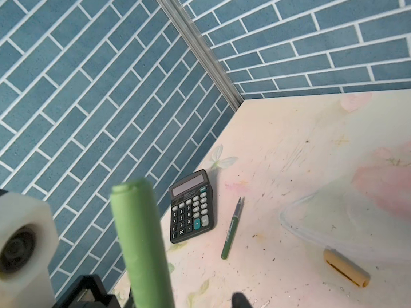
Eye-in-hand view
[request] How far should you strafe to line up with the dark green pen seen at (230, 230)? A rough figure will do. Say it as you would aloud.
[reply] Right: ten centimetres
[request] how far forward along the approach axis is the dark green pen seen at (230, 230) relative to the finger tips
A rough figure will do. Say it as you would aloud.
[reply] Thirty-one centimetres
